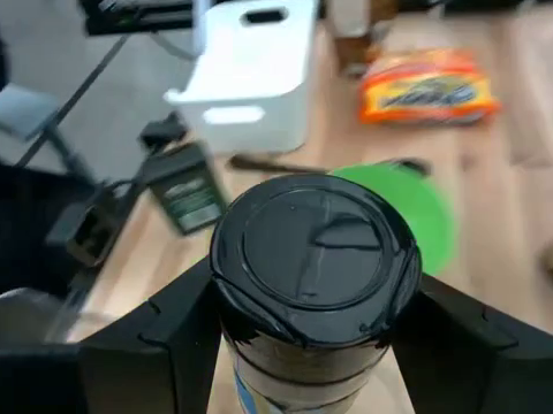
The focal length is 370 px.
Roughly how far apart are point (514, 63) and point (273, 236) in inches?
18.55

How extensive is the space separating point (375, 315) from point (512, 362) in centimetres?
2.4

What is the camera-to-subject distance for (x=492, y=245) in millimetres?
305

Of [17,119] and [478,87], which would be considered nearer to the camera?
[478,87]

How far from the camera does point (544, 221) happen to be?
30.9 cm

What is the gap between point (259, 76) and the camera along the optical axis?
0.50 m

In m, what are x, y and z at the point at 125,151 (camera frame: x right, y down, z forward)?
(-0.756, -0.278, 1.853)

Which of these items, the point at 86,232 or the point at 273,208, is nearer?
the point at 273,208

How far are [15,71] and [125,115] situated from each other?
1246 millimetres

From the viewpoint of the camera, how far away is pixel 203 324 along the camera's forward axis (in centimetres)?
7.7

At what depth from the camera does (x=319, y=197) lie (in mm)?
94

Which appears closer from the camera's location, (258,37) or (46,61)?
(258,37)

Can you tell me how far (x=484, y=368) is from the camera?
0.06m

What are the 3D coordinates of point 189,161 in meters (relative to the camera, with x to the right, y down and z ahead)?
(-0.072, -0.037, 0.307)

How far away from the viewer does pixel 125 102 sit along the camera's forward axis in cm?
212.6

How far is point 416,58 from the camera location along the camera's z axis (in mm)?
415

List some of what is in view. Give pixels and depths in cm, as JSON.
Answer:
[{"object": "black lid", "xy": [316, 259], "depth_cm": 8.3}]

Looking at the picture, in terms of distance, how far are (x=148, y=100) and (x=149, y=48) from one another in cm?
59.8
